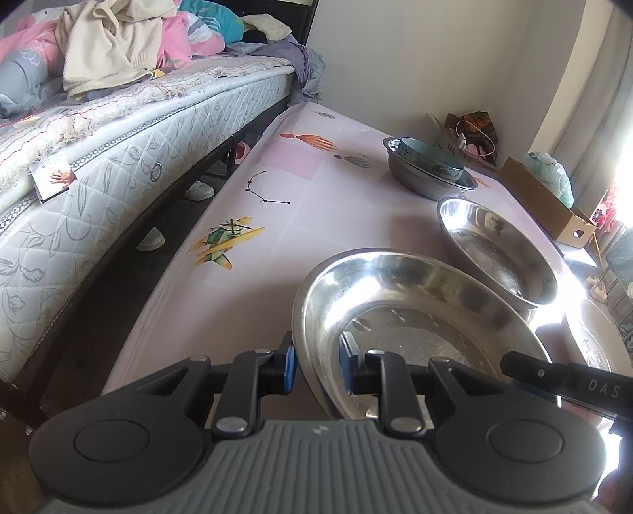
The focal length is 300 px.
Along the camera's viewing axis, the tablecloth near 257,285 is 21.3 centimeters out.
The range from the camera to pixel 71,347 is 51.1 centimeters.
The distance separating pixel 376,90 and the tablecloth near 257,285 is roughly 187.7 centimeters.
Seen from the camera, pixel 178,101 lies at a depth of 49.2 centimeters.
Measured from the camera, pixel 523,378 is 15.0 centimeters away.
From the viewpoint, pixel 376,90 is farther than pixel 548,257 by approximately 119.7 centimeters.
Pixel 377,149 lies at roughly 53.4 centimeters from the camera.
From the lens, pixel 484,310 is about 20.7 centimeters away.
